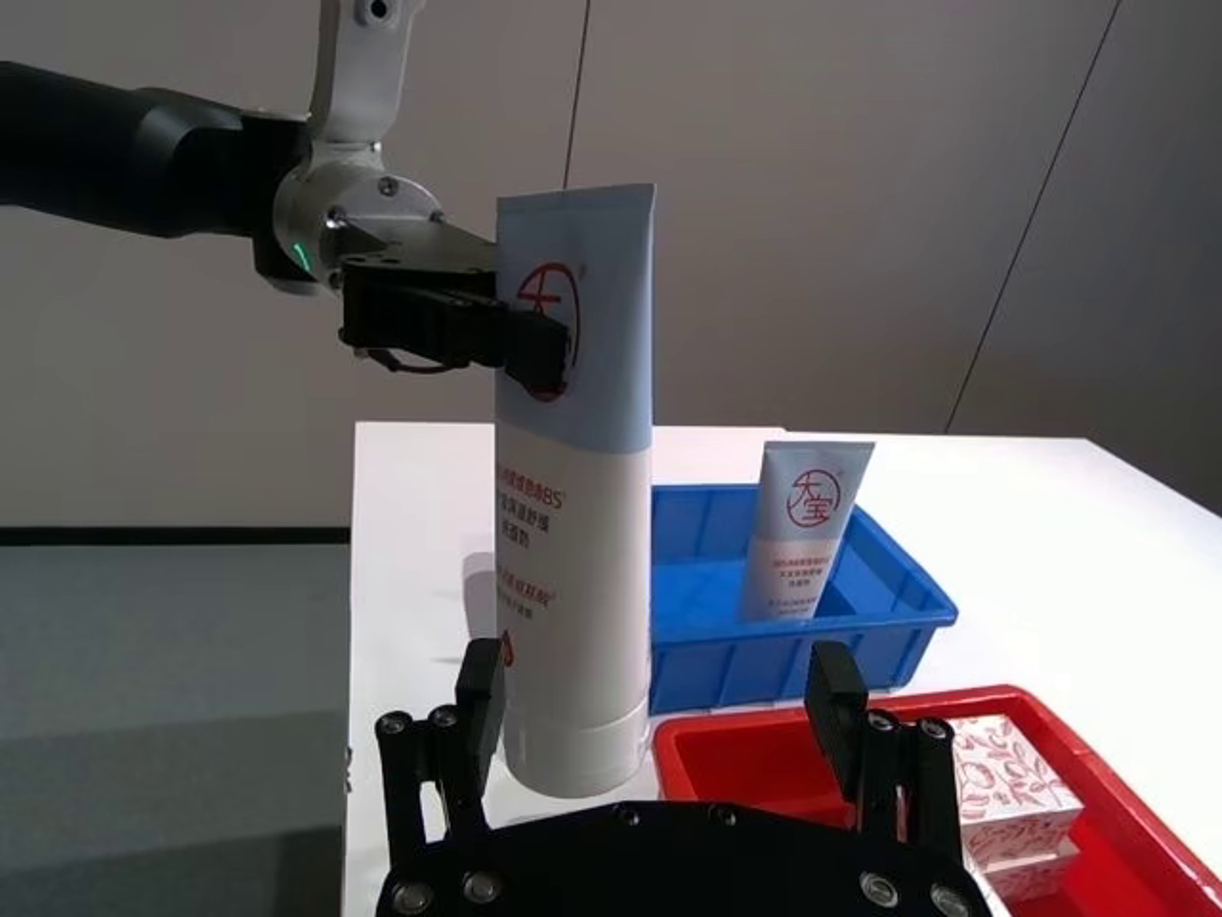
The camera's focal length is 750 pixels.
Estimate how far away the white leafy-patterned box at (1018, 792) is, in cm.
36.9
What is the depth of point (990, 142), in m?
1.474
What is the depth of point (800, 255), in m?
1.523
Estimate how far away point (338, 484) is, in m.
1.560
